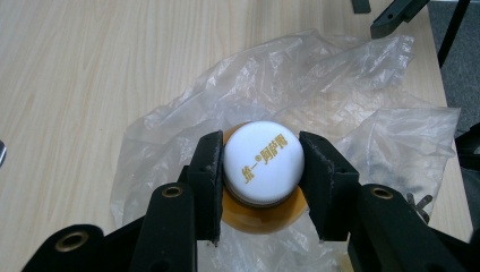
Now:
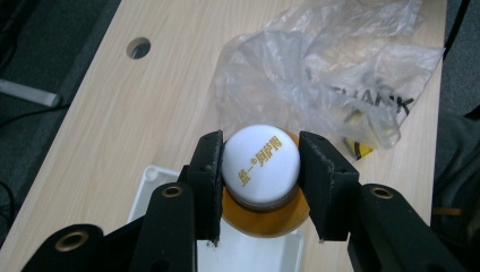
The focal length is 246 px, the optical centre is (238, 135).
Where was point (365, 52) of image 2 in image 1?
[342, 114]
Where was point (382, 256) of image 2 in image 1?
on the gripper
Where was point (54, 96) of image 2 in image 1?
out of view
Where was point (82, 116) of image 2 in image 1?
out of view
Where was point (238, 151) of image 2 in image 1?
moved
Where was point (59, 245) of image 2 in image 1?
on the gripper
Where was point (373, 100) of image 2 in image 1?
hidden
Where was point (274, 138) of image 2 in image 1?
moved
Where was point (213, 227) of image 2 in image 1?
on the gripper
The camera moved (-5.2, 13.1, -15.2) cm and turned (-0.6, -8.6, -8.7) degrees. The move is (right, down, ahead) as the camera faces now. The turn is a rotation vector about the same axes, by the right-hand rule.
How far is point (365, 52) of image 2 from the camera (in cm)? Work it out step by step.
Same point in image 1: (342, 114)
Lens distortion: small
Without the rotation = (342, 114) rotated by (0.6, 8.6, 8.7) degrees = (391, 130)
Disparity in y = 130 - 52 = 78 px
Pixels from centre = 130 - 135 = -5 px
Depth = (focal length · move down - pixels from centre · move ahead) / disparity = (246 · 13.1 - (-5) · (-15.2)) / 78 = (3222.6 - 76) / 78 = 3146.6 / 78 = 40.3 cm
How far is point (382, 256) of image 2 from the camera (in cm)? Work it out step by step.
Same point in image 1: it moves with the camera, so can't triangulate
Depth by eye ≈ 5.3 cm
